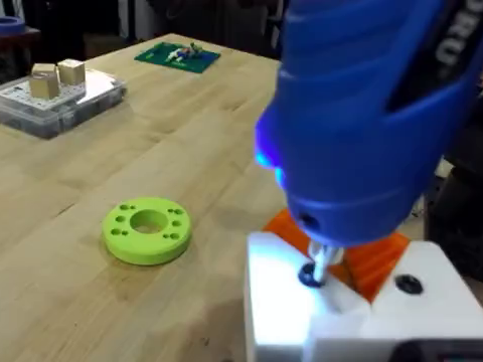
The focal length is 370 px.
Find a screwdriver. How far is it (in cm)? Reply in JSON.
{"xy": [366, 111], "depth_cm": 9.8}
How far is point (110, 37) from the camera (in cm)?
228.1
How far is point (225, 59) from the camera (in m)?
0.913
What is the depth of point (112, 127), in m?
0.564
